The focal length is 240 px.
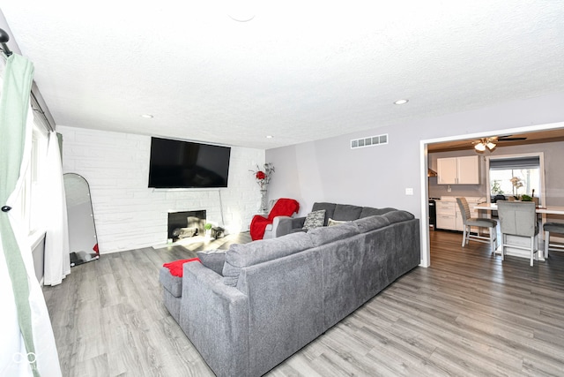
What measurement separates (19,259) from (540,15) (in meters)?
3.28

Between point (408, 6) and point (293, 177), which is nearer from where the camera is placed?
point (408, 6)

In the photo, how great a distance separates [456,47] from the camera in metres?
1.81

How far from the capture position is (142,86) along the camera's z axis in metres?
2.44

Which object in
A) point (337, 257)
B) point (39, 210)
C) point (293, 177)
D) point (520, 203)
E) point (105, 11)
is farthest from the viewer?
point (293, 177)

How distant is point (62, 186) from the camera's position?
3316mm

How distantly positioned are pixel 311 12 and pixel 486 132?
3.17 meters

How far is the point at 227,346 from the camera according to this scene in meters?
1.49

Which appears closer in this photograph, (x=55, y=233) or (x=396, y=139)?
(x=55, y=233)

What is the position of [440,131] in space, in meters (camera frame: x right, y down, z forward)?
(2.42, -0.86, 3.64)

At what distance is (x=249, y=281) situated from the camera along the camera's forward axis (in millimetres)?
1577

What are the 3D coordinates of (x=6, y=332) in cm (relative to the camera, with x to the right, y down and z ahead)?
(-133, 69, 115)

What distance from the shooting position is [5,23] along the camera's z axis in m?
1.48

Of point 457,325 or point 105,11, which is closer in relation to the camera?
point 105,11

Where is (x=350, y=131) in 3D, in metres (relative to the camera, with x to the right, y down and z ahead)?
(1.33, -1.10, 4.63)

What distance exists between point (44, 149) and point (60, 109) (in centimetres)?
58

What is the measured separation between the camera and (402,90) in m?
2.61

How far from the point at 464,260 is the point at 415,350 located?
295cm

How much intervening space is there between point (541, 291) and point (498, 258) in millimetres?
1474

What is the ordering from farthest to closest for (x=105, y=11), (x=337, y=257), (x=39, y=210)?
(x=39, y=210)
(x=337, y=257)
(x=105, y=11)

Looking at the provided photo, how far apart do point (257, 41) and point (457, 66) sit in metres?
1.77

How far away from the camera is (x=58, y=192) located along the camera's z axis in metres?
3.25

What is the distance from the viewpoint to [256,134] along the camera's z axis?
4742 mm
